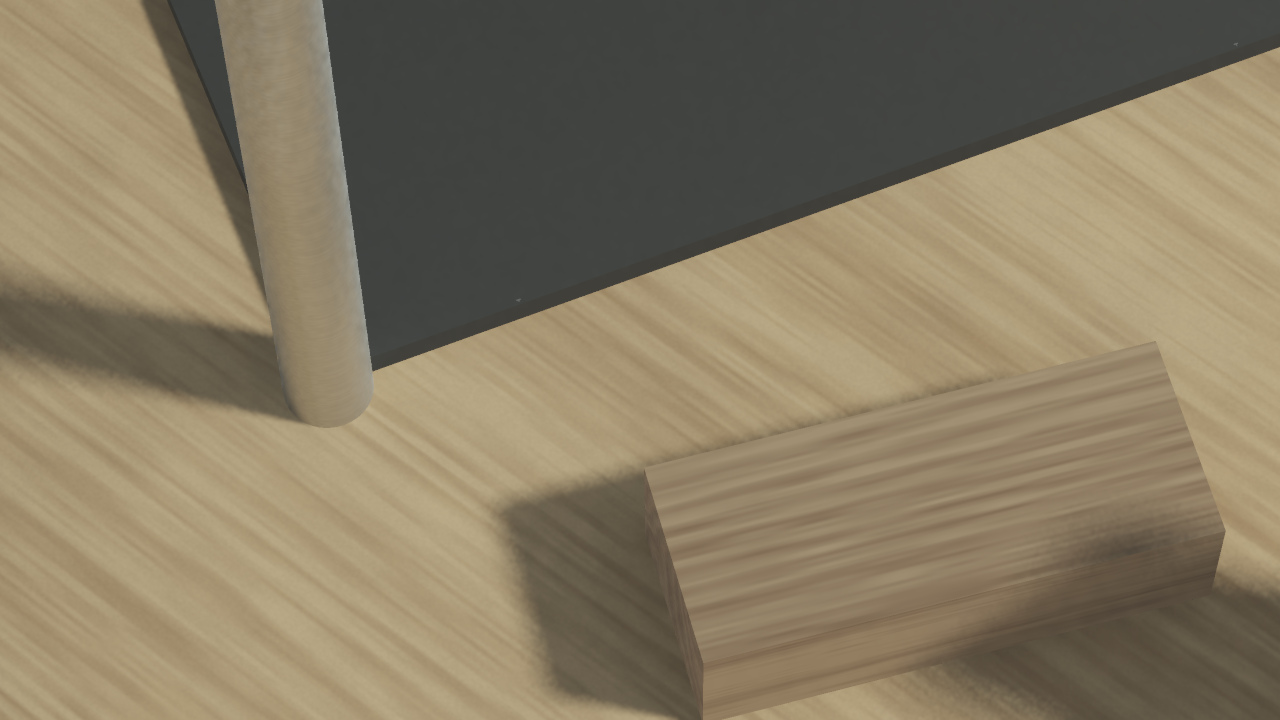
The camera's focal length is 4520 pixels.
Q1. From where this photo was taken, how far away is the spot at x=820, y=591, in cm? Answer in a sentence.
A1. Its depth is about 79.2 cm.

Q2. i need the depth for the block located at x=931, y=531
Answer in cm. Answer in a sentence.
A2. It's 79.7 cm away.

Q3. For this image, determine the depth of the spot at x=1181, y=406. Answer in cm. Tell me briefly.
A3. 83.8 cm, roughly.

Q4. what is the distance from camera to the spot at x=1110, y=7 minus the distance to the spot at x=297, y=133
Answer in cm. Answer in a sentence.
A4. The spot at x=1110, y=7 is farther by 12.8 cm.

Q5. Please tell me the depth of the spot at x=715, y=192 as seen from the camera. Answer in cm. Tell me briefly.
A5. About 85.4 cm.

